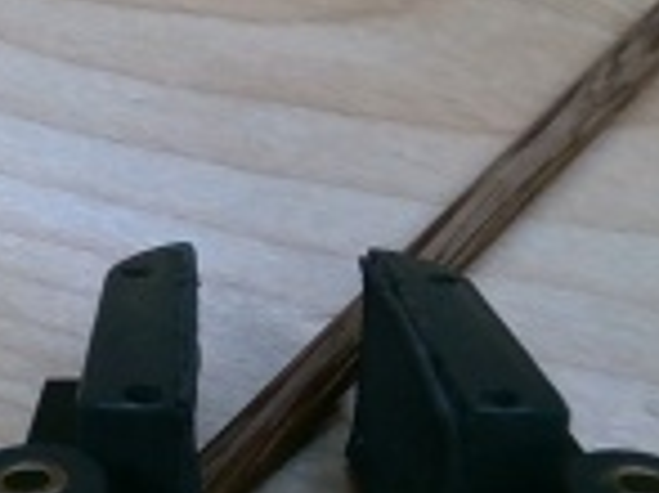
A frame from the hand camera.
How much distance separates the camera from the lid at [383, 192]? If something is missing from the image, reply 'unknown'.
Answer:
unknown
i need the depth for the slanted chopstick at [508, 177]
If something is missing from the image, reply 'unknown'.
Answer:
Roughly 13.2 centimeters from the viewpoint.
Estimate depth: point [316, 235].
Answer:
It's about 12.4 centimeters away.
